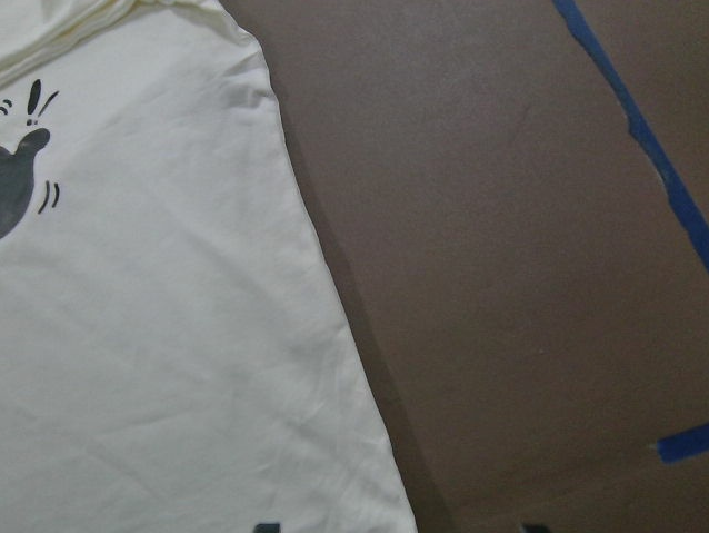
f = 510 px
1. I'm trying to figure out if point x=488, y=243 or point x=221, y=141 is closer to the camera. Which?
point x=488, y=243
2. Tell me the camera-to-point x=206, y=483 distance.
25.9 cm
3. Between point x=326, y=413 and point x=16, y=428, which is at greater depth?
point x=16, y=428
